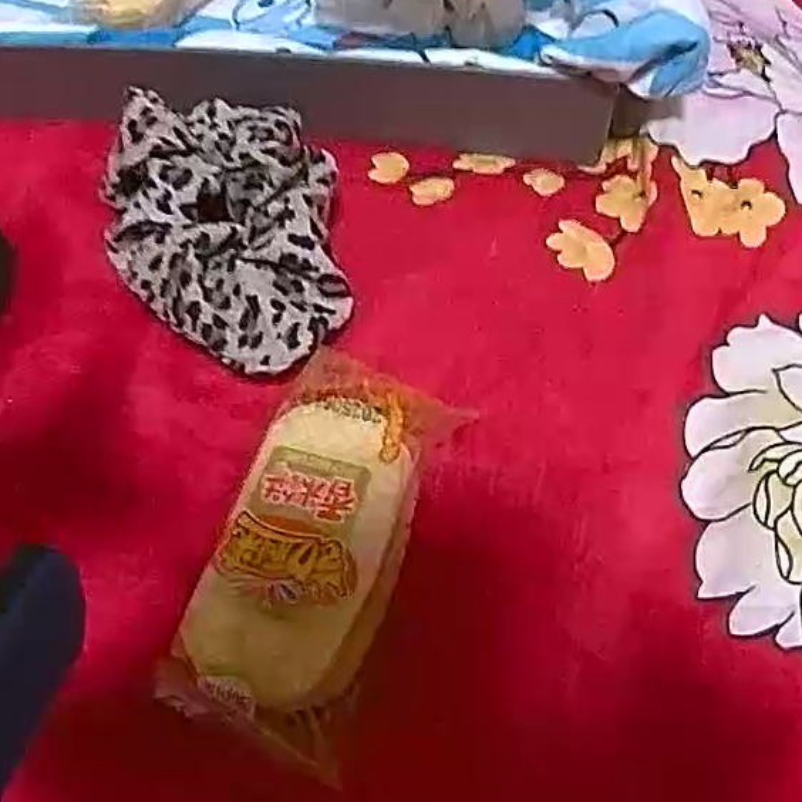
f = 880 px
> Scanning the photo from top to bottom, do you reach the leopard-print scrunchie before the yellow snack pack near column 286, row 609?
Yes.
> If objects were handed over in order from the top of the image to the bottom, which of the yellow snack pack or the leopard-print scrunchie would be handed over last?
The yellow snack pack.
> As a diptych made by cutting this image in two, which panel omits the leopard-print scrunchie, left or right?
Right.
> Would cropping away the right half of this picture keep the leopard-print scrunchie in view?
Yes.
